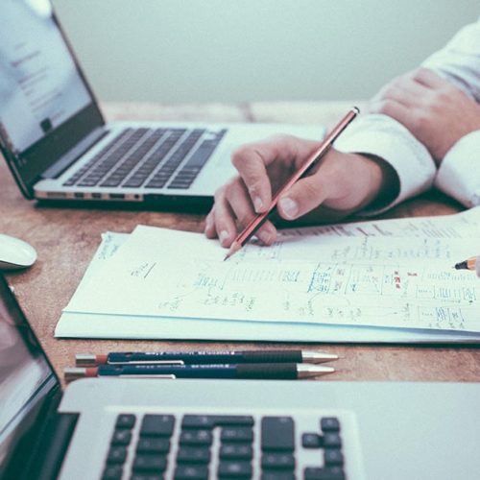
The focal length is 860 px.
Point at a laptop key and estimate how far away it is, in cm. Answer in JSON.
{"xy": [150, 463], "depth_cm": 41.1}
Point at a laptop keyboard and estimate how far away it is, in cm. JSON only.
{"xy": [148, 158], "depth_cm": 72.8}
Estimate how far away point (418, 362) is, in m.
0.49
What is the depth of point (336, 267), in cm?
55.6
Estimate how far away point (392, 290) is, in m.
0.53
